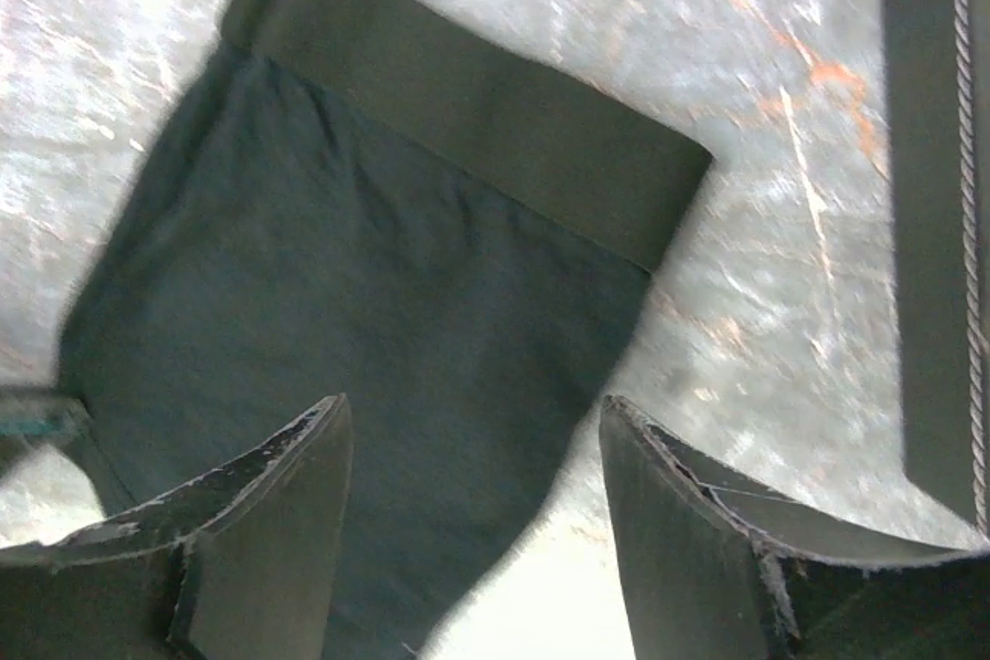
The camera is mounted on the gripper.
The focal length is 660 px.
From the end effector fingertips to the fabric @ (321, 268) it is 11 cm.
